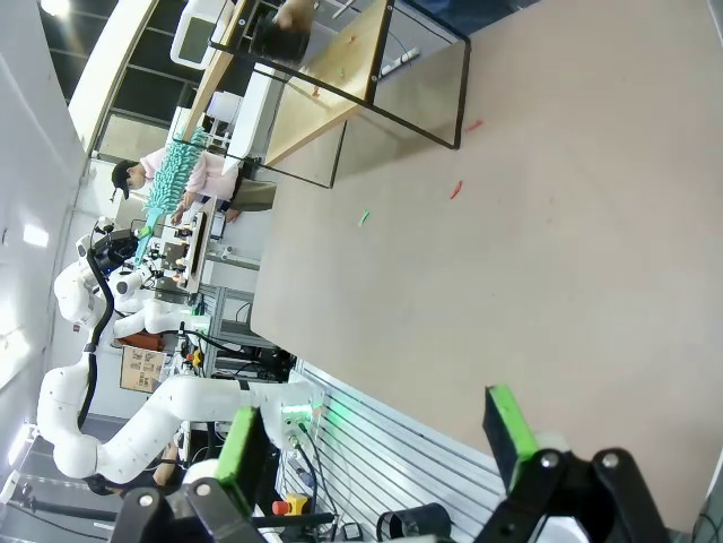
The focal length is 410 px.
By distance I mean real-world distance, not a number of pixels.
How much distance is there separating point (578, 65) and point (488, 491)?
60.1 cm

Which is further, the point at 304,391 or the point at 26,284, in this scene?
the point at 26,284

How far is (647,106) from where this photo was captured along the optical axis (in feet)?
0.998

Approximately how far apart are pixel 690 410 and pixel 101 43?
265.14 inches

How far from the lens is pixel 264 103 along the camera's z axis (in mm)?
1761

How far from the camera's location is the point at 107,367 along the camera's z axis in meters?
5.062

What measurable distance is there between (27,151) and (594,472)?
4.291 meters

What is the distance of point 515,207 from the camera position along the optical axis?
443 millimetres

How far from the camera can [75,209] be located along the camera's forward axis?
187.78 inches

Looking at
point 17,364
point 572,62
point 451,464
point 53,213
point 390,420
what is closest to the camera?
point 572,62

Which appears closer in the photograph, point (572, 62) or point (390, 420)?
point (572, 62)

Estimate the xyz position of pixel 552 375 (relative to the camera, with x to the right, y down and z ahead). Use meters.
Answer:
(0.188, 0.093, 0.363)

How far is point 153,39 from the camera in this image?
191.79 inches

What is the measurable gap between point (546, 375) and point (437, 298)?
0.640 feet

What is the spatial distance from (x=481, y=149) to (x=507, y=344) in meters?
0.258

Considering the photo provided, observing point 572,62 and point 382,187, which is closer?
point 572,62

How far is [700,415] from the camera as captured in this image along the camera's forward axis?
22.8 cm

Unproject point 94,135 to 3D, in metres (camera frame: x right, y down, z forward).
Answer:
(-3.851, -2.080, 4.700)

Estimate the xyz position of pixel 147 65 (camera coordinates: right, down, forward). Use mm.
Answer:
(-3247, -3247, 4950)

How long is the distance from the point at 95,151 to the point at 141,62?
4.935 feet

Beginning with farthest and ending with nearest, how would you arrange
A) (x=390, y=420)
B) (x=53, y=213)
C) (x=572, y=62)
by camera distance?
(x=53, y=213)
(x=390, y=420)
(x=572, y=62)

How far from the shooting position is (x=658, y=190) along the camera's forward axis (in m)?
0.294

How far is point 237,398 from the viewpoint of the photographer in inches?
37.75
